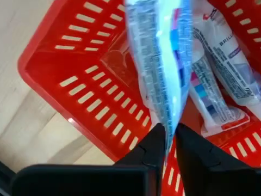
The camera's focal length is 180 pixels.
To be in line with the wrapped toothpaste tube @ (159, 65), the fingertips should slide 0.7 cm left.
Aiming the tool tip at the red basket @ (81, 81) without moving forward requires 5.7 cm left and 2.7 cm up.
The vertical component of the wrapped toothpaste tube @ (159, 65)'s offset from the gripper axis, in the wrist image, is 4.4 cm up.
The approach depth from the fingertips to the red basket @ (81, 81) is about 1.4 cm.
